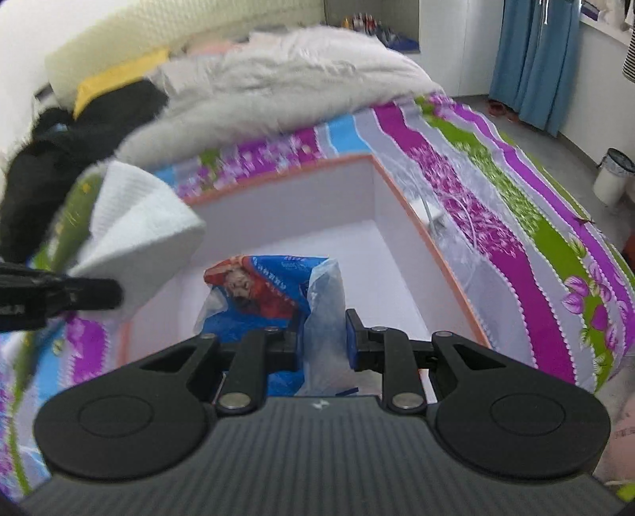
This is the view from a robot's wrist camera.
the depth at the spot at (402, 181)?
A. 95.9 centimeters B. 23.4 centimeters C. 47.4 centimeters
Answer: C
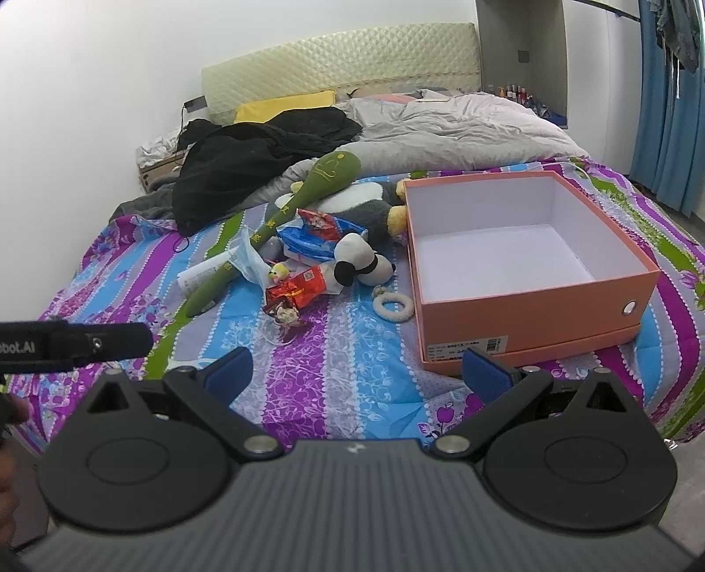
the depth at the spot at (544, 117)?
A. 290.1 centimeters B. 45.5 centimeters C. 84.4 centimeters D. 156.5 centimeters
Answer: D
